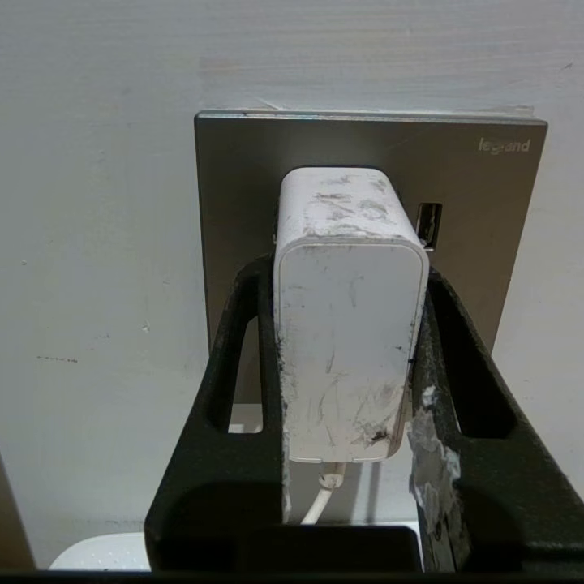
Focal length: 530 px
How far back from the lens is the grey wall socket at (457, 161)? 13.5 cm.
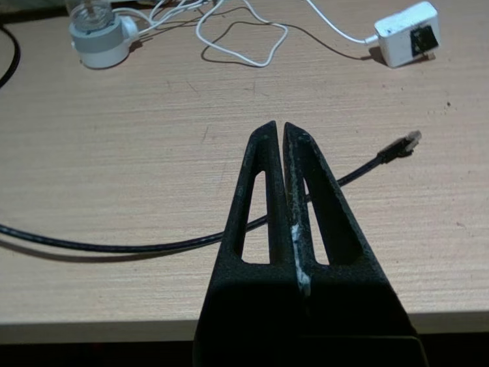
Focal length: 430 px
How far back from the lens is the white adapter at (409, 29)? 43.2 cm.
